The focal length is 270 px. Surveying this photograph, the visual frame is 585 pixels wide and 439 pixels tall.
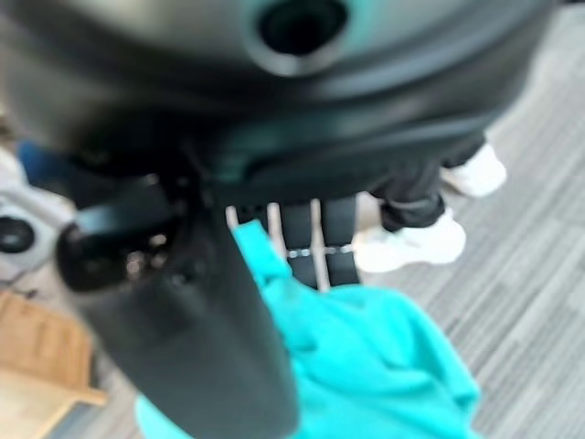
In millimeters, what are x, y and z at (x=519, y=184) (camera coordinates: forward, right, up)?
(599, 494, 97)

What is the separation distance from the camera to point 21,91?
0.153 feet

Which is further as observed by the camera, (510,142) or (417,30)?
(510,142)

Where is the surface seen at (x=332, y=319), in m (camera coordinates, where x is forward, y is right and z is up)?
(0.106, 0.015, -0.035)

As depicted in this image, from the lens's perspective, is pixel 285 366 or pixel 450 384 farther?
pixel 450 384

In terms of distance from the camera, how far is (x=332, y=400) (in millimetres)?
94

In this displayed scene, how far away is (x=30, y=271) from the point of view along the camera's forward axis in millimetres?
1039

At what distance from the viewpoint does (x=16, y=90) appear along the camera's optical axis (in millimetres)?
46

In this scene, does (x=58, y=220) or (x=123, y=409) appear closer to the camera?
(x=123, y=409)

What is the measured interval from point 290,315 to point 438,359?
0.191 feet

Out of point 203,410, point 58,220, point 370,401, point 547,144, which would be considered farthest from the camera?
point 58,220

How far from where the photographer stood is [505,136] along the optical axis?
673 mm

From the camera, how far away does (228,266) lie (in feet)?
0.207

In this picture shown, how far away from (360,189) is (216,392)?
0.223 ft

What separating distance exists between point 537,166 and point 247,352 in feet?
2.552

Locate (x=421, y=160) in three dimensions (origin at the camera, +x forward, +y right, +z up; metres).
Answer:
(0.059, 0.028, 0.015)

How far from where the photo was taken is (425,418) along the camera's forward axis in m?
0.092

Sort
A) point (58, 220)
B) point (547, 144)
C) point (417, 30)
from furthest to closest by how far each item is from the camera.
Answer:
point (58, 220), point (547, 144), point (417, 30)

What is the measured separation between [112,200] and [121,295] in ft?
0.063

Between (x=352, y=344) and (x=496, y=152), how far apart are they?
30.23 inches

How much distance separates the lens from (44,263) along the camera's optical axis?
109.3 cm

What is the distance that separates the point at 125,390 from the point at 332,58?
1.201 metres

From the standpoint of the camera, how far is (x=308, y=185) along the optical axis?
7.3cm
